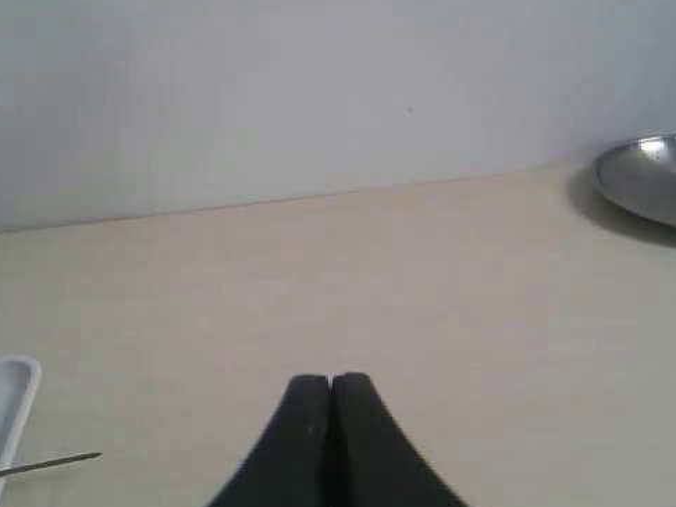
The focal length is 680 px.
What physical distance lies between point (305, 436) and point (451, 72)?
0.600 metres

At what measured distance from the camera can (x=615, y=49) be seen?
65.7cm

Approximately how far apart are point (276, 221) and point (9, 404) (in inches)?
11.42

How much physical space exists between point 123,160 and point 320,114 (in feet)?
0.657

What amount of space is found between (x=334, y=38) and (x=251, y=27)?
76 mm

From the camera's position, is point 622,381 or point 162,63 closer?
point 622,381

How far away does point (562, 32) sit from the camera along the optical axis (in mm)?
641

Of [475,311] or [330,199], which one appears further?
[330,199]

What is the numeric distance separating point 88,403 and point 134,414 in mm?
36

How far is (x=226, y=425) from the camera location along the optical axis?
1.373 feet

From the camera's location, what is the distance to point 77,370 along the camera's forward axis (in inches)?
18.85

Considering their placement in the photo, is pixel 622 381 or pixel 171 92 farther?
pixel 171 92

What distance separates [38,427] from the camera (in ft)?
1.412

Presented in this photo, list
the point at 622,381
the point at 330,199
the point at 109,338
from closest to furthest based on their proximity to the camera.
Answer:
the point at 622,381, the point at 109,338, the point at 330,199

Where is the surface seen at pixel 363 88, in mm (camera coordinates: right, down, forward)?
(24, -157, 648)

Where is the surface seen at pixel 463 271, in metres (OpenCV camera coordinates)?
(0.101, 0.014, 0.552)

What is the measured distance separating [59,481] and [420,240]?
34.1 centimetres

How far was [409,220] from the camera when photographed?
639mm

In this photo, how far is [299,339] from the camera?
48.9cm

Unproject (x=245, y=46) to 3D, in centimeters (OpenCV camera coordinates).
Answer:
(-8.4, -18.9, 61.9)

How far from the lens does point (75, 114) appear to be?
0.647 meters

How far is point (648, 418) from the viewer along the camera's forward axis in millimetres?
401

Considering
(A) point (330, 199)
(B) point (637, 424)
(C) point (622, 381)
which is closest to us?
(B) point (637, 424)
